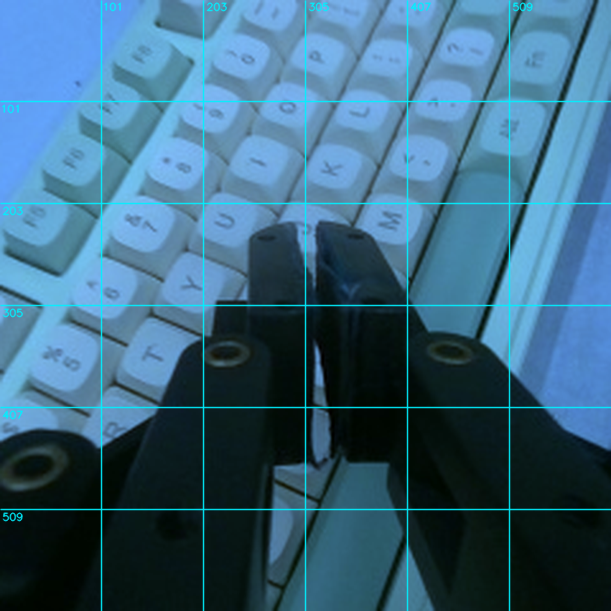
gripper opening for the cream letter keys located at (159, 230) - 1.7 cm
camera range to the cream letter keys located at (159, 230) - 13.8 cm
